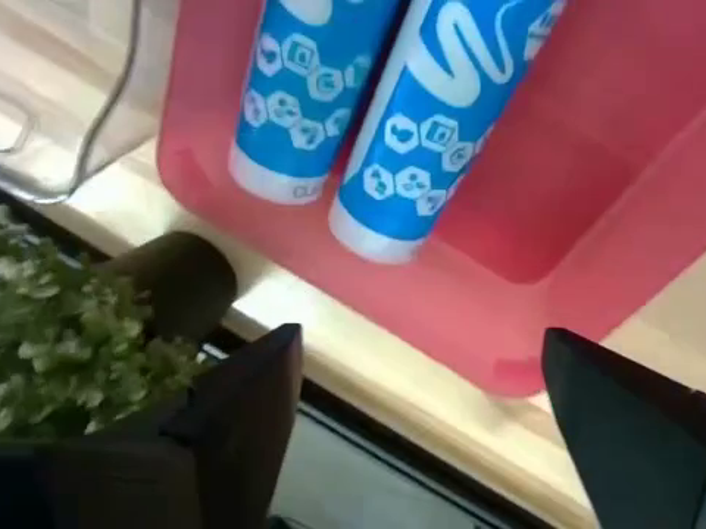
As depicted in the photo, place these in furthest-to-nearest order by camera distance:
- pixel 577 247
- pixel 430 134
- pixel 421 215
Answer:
pixel 577 247 > pixel 421 215 > pixel 430 134

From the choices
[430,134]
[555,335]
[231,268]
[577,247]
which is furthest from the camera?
[231,268]

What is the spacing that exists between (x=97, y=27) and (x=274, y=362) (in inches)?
10.40

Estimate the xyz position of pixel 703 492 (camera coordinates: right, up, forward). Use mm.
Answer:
(45, -29, 57)

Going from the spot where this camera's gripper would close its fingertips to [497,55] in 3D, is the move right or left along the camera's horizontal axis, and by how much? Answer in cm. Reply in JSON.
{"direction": "right", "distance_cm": 2.4}

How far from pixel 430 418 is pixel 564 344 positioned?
0.261m

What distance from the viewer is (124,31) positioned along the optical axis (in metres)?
0.263

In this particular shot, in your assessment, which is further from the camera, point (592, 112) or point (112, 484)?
point (592, 112)

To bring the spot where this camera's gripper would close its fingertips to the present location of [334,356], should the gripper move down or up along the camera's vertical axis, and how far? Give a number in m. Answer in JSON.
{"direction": "down", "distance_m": 0.045}

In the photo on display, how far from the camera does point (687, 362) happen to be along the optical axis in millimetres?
231

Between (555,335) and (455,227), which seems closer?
(555,335)

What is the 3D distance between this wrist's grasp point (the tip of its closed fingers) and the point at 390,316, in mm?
110

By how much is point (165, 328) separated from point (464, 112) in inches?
7.24

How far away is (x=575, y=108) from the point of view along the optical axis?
19.1cm

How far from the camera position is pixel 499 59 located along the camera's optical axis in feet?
0.457

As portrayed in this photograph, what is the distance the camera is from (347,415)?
14.19 inches

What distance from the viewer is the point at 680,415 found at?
62 millimetres

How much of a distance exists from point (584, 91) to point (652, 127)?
0.102 ft

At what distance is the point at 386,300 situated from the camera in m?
0.222

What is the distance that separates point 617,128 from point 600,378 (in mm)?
150

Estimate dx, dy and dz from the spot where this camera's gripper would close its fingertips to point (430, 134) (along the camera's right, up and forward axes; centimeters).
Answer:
(0.7, 6.3, 4.7)

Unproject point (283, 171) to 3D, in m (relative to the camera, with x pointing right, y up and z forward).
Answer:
(-0.029, 0.039, 0.205)

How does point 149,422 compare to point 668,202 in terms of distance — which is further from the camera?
point 668,202

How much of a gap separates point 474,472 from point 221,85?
311 mm

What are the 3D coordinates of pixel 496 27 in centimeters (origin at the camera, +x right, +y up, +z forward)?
(4.1, 6.8, 13.3)

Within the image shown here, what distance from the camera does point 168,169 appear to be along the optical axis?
0.213 metres

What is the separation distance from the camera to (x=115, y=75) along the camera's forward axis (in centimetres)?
28.1
